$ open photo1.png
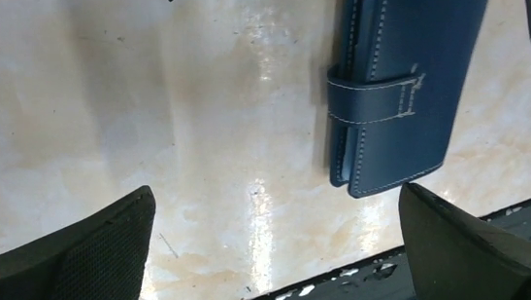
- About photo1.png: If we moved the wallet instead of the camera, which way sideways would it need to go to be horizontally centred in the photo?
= left
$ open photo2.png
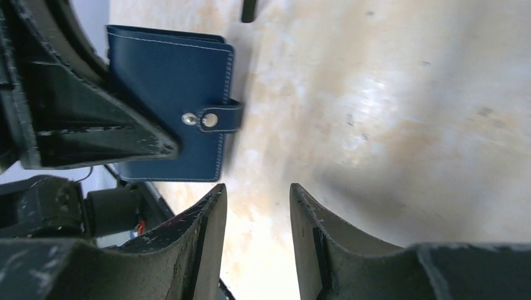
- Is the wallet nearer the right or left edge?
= left
